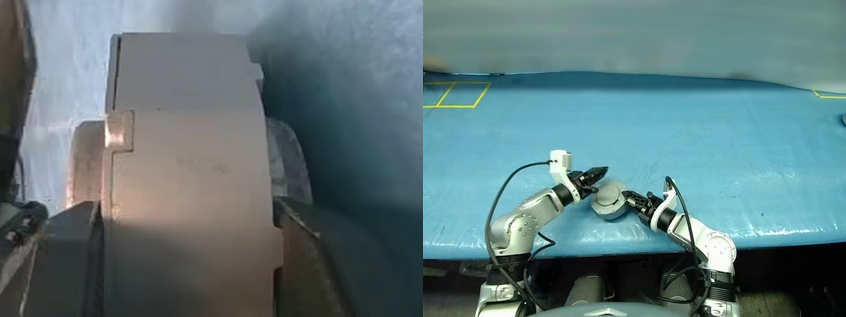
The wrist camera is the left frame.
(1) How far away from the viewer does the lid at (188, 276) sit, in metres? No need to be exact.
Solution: 0.09
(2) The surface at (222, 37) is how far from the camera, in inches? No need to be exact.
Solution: 5
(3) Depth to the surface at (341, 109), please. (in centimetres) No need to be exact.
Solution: 13
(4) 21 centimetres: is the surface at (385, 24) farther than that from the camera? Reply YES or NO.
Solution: NO
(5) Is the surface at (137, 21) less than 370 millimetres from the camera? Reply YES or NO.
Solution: YES
